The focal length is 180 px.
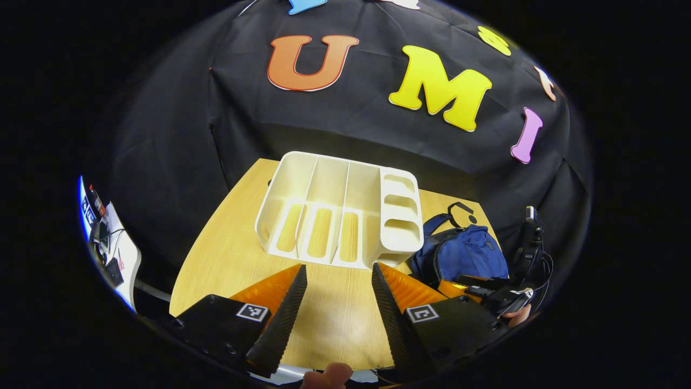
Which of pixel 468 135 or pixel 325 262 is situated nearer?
pixel 325 262

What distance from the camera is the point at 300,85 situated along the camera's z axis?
16.30 inches

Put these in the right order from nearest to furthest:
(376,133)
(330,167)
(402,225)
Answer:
(402,225)
(330,167)
(376,133)

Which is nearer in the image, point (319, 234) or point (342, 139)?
point (319, 234)

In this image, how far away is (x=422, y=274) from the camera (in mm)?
356

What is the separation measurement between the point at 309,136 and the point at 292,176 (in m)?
0.21

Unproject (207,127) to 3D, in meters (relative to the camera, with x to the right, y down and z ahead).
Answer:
(-0.547, -0.315, 0.461)

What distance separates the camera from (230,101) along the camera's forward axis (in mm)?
436

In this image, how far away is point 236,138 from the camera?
565mm

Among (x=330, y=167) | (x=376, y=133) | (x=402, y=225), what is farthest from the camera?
(x=376, y=133)

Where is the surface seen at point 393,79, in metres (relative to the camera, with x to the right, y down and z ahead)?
(0.146, -0.401, 0.382)

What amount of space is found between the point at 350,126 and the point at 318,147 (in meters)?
0.14

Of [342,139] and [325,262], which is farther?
[342,139]

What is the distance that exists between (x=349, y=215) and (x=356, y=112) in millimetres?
355

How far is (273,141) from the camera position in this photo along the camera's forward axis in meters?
0.56

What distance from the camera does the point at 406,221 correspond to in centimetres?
31.6

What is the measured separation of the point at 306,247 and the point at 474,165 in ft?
2.27

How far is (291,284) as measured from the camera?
10.4 centimetres

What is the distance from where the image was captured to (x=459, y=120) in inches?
16.58

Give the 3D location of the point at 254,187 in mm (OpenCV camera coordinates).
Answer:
(-273, -31, 468)

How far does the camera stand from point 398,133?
49.7cm

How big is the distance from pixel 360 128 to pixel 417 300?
529 millimetres

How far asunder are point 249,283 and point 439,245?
1.459ft
